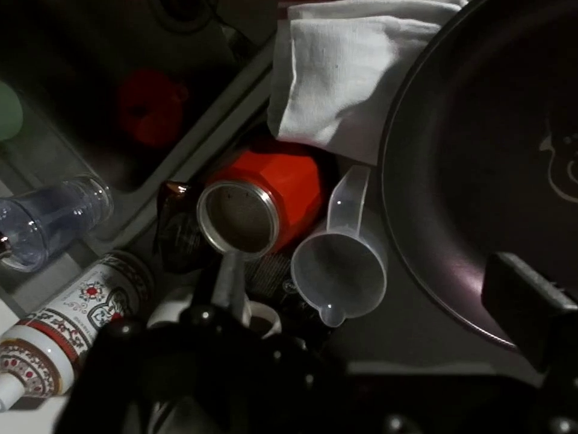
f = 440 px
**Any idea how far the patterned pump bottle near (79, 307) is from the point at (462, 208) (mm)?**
~414mm

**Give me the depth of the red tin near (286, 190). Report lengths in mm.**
~345mm

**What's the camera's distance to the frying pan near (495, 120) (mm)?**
~353mm

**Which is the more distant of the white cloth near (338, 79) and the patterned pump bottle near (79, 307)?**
The patterned pump bottle

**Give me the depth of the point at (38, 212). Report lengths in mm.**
~488mm

